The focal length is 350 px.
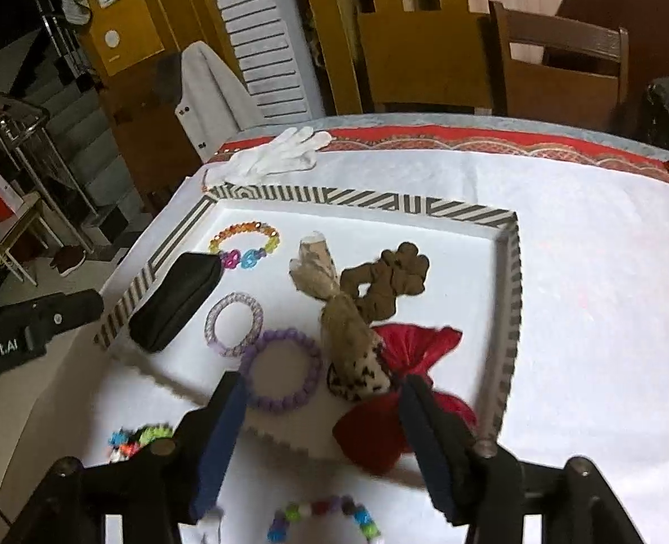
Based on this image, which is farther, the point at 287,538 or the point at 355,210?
the point at 355,210

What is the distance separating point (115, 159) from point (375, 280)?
250.2 cm

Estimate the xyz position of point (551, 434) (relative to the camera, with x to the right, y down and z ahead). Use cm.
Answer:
(14.5, 10.4, 17.7)

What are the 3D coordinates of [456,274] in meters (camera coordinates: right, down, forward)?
(0.101, 0.001, 0.276)

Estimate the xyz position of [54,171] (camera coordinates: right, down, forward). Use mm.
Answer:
(-1777, -683, 1606)

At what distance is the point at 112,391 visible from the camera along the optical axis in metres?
0.260

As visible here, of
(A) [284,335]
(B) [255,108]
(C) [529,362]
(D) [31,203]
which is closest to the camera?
(C) [529,362]

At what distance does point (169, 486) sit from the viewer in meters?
0.062

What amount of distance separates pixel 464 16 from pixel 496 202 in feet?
2.150

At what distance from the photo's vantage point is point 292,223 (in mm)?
358

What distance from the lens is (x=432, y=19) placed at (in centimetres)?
67.1

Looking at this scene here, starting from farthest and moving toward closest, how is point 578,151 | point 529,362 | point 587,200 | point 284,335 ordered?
point 578,151, point 587,200, point 284,335, point 529,362

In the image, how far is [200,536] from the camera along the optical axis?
0.502 feet

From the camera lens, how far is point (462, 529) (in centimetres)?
15.2

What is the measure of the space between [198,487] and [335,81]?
106.3cm

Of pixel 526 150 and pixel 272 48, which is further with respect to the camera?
pixel 272 48

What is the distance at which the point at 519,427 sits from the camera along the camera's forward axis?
0.187 meters

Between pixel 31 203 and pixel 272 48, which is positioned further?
pixel 31 203

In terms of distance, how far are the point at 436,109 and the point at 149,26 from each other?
0.896 meters

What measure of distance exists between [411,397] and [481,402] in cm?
12.7

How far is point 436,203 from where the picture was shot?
29.1 centimetres

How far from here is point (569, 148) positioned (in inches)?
15.03

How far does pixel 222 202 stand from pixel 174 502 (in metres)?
0.377
